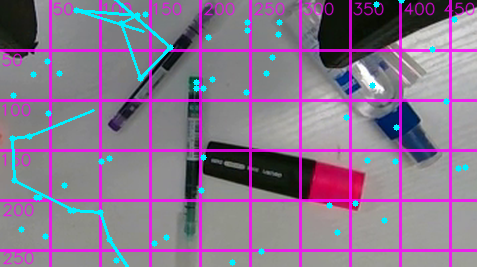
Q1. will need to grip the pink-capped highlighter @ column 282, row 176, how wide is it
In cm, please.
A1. Approximately 2.6 cm.

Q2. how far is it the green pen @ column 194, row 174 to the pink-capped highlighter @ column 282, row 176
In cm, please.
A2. Approximately 6.1 cm.

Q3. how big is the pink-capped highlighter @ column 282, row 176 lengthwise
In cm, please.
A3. Approximately 10.4 cm.

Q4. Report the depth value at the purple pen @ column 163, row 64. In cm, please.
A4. Approximately 36.8 cm.

